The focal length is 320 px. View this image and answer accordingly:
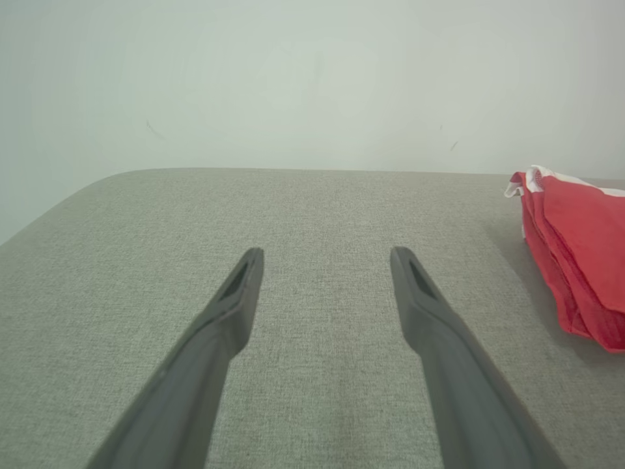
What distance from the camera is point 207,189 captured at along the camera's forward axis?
0.410 meters

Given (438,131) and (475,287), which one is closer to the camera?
(475,287)

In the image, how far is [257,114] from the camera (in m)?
0.615

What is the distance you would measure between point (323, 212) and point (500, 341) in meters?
0.206

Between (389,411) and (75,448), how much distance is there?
0.564 ft

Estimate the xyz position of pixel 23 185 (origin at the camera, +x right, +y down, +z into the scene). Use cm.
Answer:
(-63.4, -10.7, 68.5)

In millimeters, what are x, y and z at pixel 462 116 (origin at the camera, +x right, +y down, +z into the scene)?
(295, -231, 608)

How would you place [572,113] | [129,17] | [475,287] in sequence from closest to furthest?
[475,287] → [129,17] → [572,113]

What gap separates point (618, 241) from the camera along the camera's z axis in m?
0.235

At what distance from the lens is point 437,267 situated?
10.48 inches

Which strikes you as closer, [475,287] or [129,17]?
[475,287]

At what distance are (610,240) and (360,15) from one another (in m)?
0.509

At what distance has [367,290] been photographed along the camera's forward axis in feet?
0.802

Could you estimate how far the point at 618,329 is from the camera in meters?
0.177

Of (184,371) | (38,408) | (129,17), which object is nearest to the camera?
(184,371)

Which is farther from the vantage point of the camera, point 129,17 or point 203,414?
point 129,17

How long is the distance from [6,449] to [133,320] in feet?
0.309

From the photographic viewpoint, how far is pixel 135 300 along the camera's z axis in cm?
24.0

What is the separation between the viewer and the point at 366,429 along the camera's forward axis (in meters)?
0.166

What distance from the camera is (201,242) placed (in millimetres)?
300

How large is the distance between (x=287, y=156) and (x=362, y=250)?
16.43 inches

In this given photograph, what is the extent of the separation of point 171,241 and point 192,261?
43 millimetres

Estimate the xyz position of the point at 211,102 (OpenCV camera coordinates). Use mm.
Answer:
(-190, -249, 605)
